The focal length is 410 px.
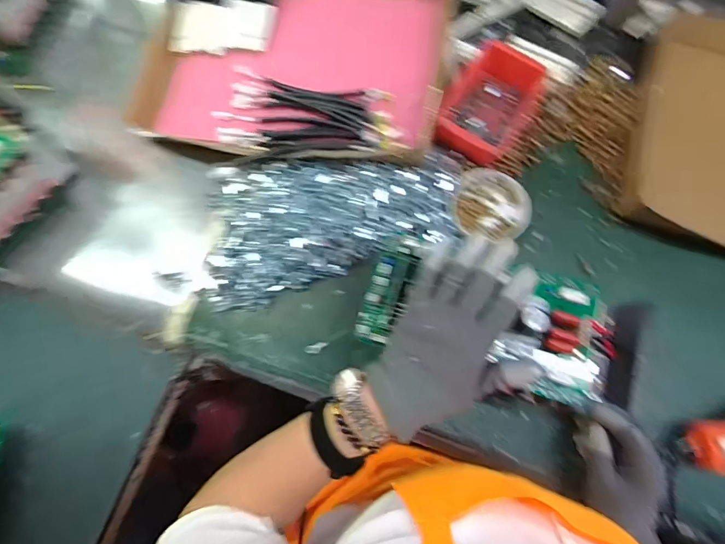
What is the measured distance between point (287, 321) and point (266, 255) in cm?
9.0

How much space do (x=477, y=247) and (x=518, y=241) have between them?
0.703 ft

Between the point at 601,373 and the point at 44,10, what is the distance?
934 mm

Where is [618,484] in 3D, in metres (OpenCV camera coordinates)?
(0.260, 0.216, 0.415)

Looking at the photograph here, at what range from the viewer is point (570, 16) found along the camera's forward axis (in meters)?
0.605

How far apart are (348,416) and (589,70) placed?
0.571 m

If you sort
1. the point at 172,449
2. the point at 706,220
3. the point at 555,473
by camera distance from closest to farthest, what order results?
the point at 555,473 < the point at 172,449 < the point at 706,220

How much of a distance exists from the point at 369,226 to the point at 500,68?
0.897ft

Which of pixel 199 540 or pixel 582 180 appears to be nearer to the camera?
pixel 199 540

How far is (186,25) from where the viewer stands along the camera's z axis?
0.601 meters

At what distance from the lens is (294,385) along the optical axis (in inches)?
20.99

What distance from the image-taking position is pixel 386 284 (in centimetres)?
42.8

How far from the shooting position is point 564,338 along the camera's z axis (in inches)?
15.61

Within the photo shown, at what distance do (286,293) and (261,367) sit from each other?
102 millimetres

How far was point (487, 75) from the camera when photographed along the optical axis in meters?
0.551

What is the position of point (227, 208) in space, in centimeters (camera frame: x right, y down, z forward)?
(-18.1, -8.5, 54.3)

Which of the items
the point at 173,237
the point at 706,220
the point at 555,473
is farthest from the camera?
the point at 706,220

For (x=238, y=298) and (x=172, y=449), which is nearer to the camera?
(x=238, y=298)

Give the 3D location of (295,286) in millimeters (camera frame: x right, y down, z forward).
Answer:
(-88, 19, 531)

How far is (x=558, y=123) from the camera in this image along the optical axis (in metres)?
0.562

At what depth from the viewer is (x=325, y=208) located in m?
0.521

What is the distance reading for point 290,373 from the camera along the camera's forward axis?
0.529 metres

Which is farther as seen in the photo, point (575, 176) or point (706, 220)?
point (706, 220)
